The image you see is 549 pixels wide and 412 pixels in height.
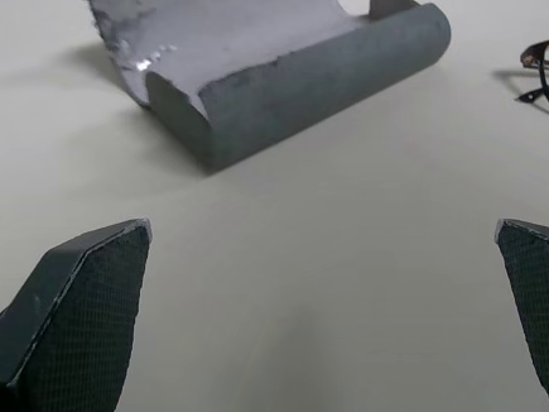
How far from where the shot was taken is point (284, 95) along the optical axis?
0.213m

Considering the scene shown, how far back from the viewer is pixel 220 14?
11.10 inches

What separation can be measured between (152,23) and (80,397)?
0.228m

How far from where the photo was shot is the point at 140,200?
0.190 meters

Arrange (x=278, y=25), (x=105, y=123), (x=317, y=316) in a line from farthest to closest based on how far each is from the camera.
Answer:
(x=278, y=25)
(x=105, y=123)
(x=317, y=316)

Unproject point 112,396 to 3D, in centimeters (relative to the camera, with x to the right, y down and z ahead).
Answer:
(-2.5, 3.0, 7.9)

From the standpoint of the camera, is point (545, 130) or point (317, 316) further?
point (545, 130)

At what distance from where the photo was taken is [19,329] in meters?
0.061

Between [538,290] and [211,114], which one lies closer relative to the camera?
[538,290]

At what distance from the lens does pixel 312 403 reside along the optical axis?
0.131m

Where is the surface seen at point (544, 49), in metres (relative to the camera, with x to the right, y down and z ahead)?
(0.138, -0.080, 0.249)

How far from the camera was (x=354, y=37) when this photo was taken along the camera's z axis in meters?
0.228

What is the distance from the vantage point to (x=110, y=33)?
0.803 ft

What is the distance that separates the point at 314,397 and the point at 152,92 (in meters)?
0.139

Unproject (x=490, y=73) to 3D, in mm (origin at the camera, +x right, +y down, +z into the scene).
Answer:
(111, -68, 254)

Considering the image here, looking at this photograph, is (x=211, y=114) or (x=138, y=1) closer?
(x=211, y=114)

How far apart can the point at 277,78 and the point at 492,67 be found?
0.125 m

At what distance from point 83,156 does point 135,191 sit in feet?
0.104

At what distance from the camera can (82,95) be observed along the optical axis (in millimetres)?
234

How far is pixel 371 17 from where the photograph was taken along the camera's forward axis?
11.15 inches

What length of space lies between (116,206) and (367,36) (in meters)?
0.138

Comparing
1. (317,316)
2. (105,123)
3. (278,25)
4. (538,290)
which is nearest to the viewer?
(538,290)

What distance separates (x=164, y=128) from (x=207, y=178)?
0.038 meters
